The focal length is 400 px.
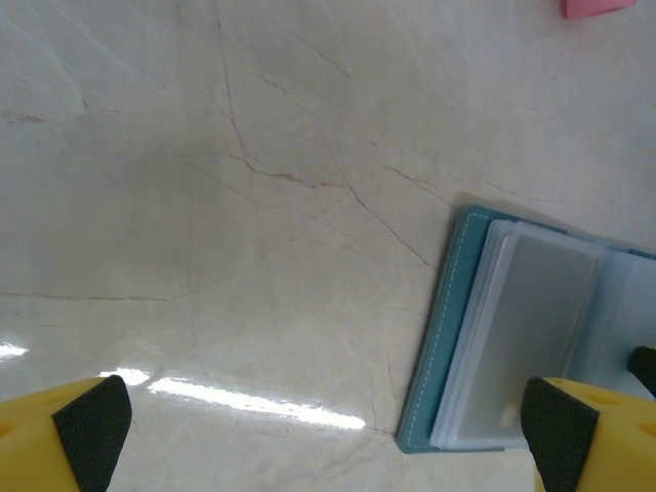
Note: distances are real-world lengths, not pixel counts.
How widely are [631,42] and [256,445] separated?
0.228 m

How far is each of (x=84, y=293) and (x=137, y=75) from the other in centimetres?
6.5

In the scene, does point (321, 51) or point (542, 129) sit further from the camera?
point (542, 129)

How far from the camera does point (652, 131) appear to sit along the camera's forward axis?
188 mm

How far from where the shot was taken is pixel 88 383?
0.275ft

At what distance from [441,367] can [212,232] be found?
0.103 m

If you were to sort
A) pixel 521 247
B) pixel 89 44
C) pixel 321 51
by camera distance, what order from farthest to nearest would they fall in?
1. pixel 521 247
2. pixel 321 51
3. pixel 89 44

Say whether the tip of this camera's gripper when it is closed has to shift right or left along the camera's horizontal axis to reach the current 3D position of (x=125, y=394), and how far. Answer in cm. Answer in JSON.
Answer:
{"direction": "left", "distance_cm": 4.6}

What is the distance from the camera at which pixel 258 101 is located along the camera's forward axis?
0.125m

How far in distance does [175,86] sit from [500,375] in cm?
16.2

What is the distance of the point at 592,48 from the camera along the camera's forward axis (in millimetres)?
167

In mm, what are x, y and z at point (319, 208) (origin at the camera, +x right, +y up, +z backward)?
(-1, 13, -138)

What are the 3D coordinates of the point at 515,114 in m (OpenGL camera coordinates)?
(0.077, 0.053, -0.159)

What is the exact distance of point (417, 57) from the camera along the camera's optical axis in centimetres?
14.1

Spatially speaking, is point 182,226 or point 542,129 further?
point 542,129

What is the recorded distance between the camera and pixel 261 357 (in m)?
0.140

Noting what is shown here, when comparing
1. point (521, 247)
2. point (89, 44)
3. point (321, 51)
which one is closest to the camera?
point (89, 44)

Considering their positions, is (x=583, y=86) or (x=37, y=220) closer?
(x=37, y=220)

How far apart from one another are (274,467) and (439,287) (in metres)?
0.092

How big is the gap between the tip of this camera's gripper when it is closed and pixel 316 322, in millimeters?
53

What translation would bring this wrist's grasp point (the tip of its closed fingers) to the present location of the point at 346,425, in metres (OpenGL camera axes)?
(0.009, -0.034, -0.064)

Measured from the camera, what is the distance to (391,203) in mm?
147

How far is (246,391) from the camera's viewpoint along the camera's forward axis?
14.0 centimetres

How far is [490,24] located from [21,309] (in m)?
0.183

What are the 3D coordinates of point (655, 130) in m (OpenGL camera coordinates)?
(0.158, 0.055, -0.188)

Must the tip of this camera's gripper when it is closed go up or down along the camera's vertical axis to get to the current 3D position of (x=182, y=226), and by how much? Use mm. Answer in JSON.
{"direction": "up", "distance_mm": 42}

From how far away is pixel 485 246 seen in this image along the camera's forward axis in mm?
154
